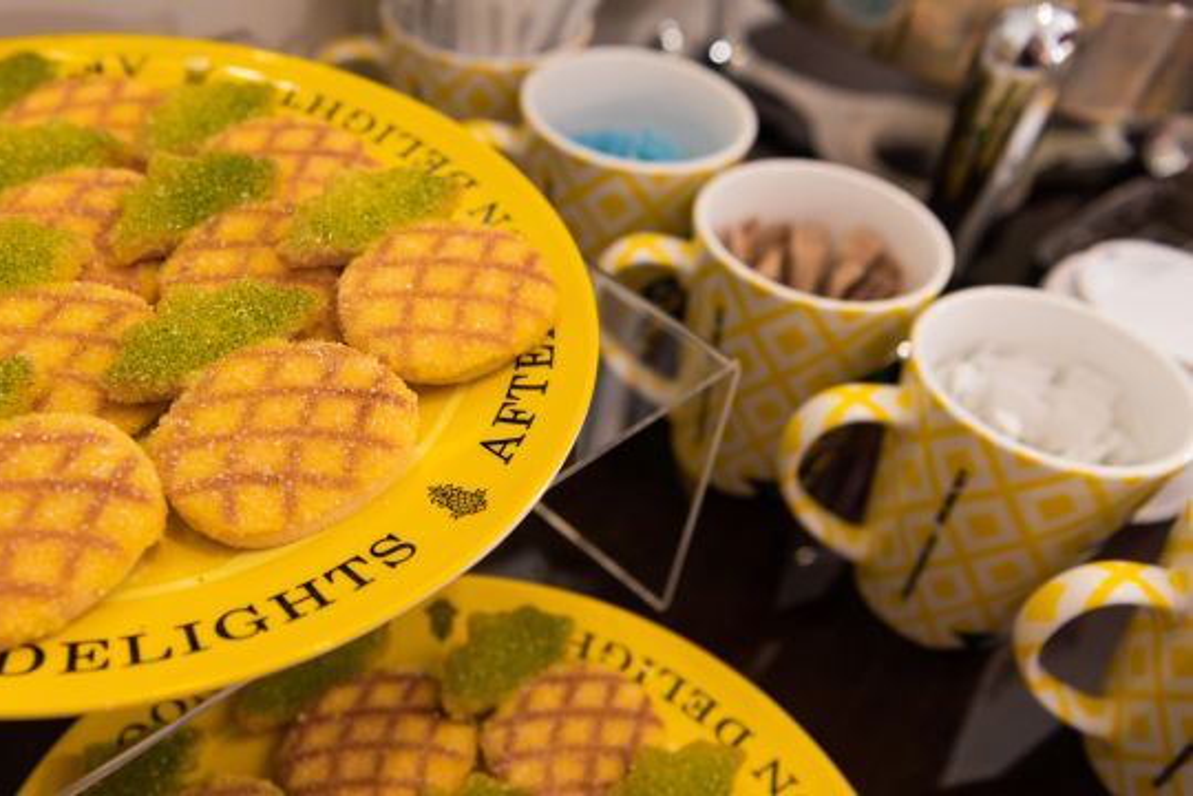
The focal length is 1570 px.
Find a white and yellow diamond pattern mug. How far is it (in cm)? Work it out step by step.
Position in the image: (785, 315)
Edge pixels: (683, 469), (864, 173)
Span in the image = √((864 − 683)² + (469 − 173)²) = 347 px
True span ≈ 10.3 cm
Distance = focal length × true span ÷ span in the image = 1570 × 10.3 ÷ 347 = 46.6 cm
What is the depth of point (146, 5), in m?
0.485
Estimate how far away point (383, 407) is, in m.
0.342
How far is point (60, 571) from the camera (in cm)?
31.3
